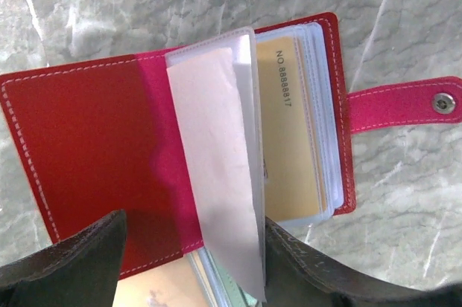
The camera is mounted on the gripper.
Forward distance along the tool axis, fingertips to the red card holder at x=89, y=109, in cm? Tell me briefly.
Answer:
Still 3.4 cm.
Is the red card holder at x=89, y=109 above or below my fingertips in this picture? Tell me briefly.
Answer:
The red card holder at x=89, y=109 appears above the fingertips in the picture.
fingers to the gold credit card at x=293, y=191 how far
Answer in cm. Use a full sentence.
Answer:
The fingertips are 5.3 cm from the gold credit card at x=293, y=191.
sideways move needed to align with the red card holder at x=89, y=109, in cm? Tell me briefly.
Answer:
Around 4.5 cm to the left.
